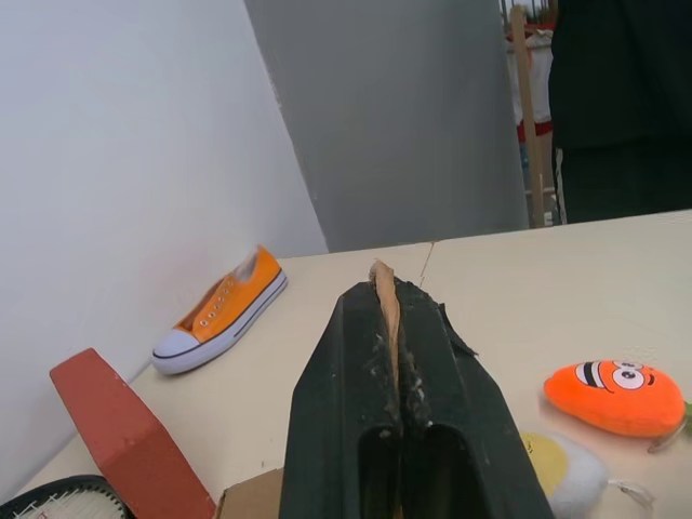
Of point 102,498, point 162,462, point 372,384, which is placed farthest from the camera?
point 102,498

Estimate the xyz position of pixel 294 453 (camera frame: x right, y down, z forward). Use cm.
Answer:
(-0.7, 2.6, 5.8)

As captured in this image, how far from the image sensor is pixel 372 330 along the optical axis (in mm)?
71

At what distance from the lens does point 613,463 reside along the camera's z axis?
309 millimetres

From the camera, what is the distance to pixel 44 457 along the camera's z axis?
502 millimetres

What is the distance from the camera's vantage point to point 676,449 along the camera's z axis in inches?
11.96

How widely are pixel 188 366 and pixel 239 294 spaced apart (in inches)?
5.10

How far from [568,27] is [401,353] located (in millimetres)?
993

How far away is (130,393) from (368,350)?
383 mm

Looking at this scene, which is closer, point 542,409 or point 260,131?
point 542,409

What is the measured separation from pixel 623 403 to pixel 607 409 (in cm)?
1.2

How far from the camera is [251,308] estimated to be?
0.648 m

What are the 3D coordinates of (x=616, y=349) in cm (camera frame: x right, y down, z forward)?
(24.2, 7.9, 38.4)

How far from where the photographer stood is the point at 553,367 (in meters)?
0.392

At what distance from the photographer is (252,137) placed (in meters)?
0.853

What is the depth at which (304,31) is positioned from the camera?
865 mm

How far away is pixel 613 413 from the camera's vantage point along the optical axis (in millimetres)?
311

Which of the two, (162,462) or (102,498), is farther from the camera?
(102,498)

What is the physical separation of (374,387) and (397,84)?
0.941 meters

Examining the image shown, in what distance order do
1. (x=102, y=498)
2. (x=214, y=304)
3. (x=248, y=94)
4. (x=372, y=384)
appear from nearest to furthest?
(x=372, y=384)
(x=102, y=498)
(x=214, y=304)
(x=248, y=94)

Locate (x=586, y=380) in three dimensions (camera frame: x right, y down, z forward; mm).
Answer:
(187, 93, 335)

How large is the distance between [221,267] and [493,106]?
0.711 metres

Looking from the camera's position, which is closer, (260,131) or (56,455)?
(56,455)
